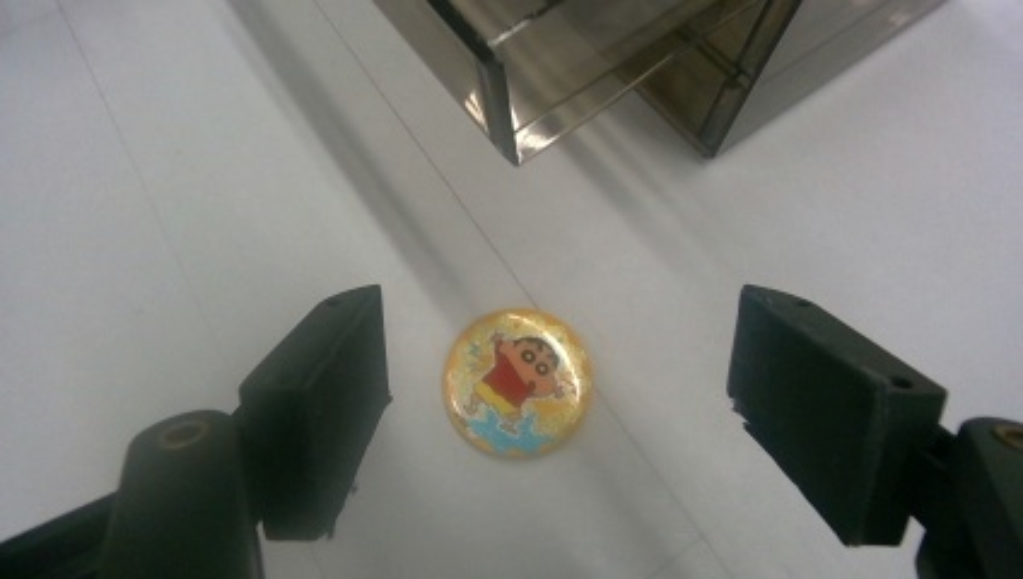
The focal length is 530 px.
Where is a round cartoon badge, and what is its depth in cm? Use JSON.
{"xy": [517, 375], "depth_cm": 15.3}
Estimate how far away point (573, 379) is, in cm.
15.2
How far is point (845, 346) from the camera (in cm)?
7.4
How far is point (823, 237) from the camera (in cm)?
17.2
